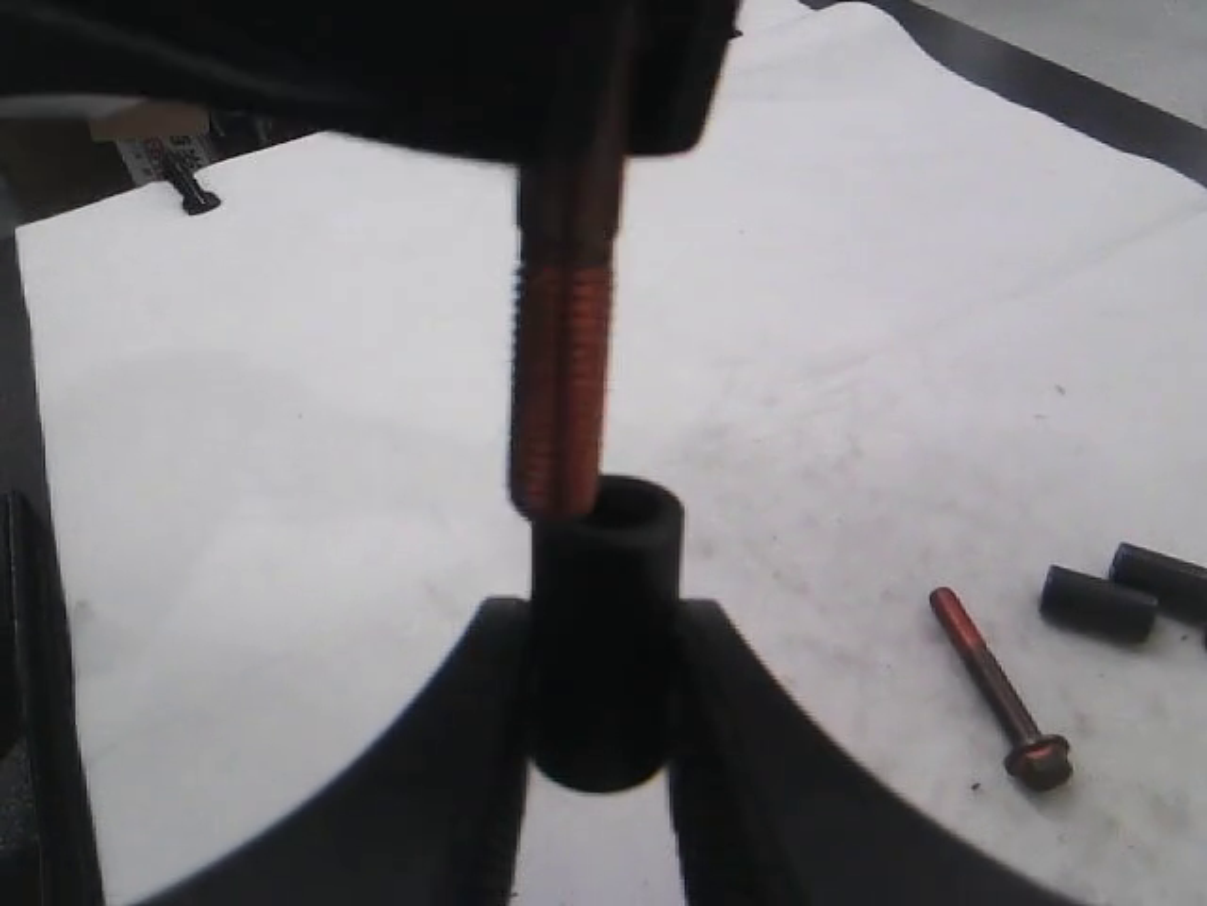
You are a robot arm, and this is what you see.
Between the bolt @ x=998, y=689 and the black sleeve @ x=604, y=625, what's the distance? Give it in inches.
Roughly 9.9 inches.

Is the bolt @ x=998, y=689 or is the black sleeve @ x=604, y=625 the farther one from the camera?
The bolt.

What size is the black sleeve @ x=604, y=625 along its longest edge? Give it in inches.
Roughly 1.5 inches.

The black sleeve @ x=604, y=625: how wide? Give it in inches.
Roughly 0.7 inches.

